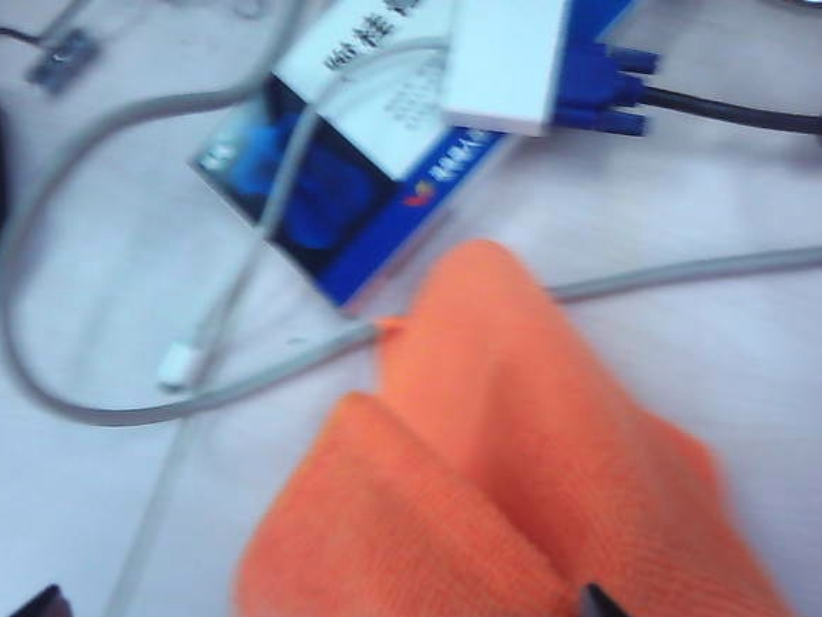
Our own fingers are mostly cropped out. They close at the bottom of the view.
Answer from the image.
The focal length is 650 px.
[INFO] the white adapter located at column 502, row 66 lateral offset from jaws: 5 cm to the right
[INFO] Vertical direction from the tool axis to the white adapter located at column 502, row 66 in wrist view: Up
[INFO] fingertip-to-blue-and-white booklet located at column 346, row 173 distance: 20 cm
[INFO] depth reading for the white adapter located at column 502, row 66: 24 cm
